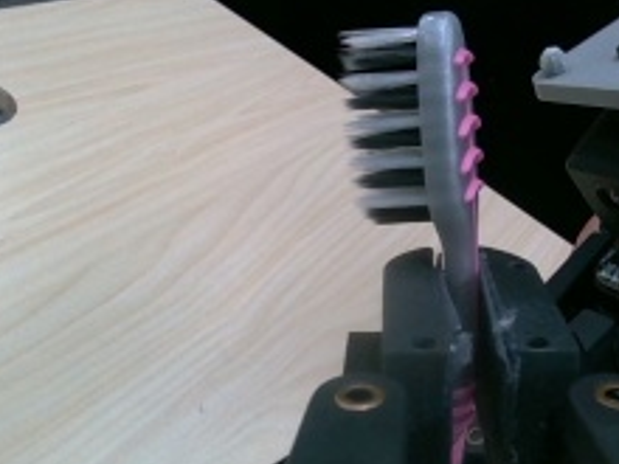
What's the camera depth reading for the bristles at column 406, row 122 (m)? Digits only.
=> 0.088
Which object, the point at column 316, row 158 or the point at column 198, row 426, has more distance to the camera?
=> point at column 316, row 158
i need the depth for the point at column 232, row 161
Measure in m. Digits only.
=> 0.418
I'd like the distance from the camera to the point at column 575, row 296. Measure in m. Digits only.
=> 0.154
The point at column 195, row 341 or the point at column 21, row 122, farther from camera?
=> point at column 21, row 122
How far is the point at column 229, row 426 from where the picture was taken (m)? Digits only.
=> 0.281
